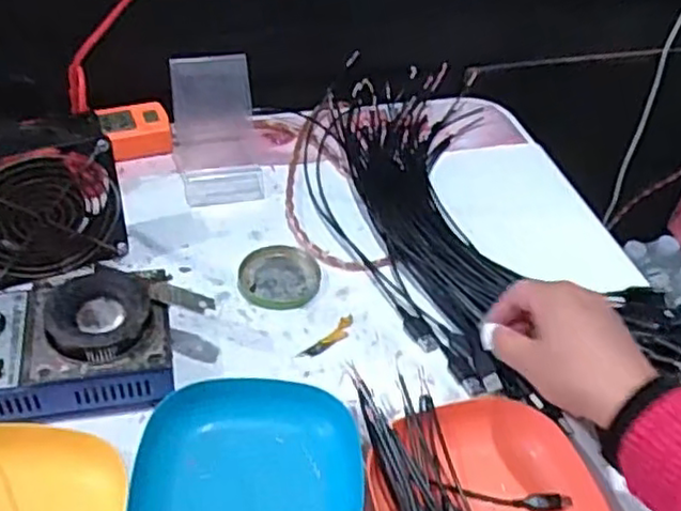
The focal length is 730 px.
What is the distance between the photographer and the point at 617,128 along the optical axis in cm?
93.2

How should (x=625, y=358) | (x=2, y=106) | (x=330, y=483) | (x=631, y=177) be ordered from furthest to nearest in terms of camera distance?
1. (x=631, y=177)
2. (x=2, y=106)
3. (x=330, y=483)
4. (x=625, y=358)

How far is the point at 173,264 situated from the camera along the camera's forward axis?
23.81 inches

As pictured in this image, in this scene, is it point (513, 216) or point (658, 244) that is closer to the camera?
point (513, 216)

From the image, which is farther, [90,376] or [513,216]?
[513,216]

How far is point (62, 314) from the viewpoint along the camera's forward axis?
484 millimetres

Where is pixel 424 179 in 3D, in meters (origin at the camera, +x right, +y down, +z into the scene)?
(0.082, -0.074, 0.703)

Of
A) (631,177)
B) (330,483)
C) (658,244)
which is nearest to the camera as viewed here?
(330,483)

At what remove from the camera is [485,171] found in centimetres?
72.6

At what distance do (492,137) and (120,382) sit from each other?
18.84 inches

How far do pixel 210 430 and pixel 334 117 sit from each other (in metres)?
0.405

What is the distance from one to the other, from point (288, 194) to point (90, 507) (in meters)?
0.336

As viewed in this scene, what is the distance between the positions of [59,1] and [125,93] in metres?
0.103

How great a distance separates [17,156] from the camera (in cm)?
52.9

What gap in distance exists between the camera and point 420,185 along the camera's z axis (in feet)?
2.280

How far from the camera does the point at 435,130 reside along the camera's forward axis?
30.29 inches

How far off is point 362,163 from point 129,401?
0.342 m

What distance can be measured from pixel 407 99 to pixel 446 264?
0.251m

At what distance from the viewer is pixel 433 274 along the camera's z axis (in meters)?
0.606

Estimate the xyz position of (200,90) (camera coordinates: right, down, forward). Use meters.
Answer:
(-0.131, -0.155, 0.680)

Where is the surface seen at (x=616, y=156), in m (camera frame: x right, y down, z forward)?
(0.368, -0.132, 0.966)

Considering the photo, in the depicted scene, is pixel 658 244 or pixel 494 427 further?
pixel 658 244

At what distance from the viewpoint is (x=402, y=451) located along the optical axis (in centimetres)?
46.3
